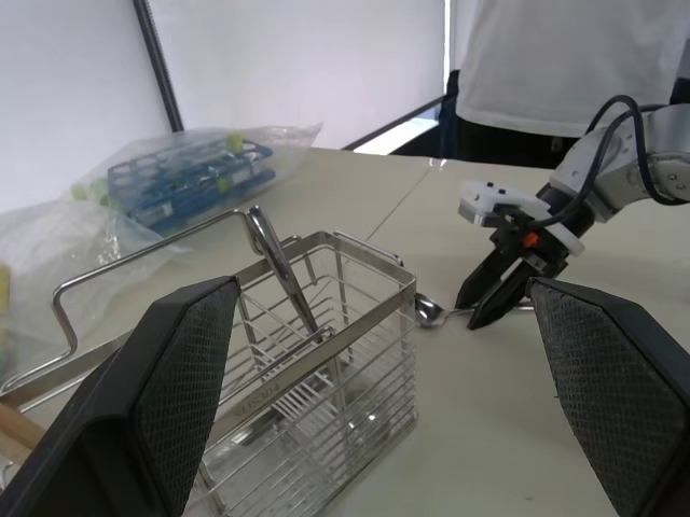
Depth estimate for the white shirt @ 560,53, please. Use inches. About 29in.
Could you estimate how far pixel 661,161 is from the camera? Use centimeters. About 30cm.
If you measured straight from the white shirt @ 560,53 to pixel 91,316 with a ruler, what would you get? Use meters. About 0.83m.
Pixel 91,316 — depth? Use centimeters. About 47cm.
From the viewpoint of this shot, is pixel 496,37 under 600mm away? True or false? False.
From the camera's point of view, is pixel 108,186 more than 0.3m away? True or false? True.
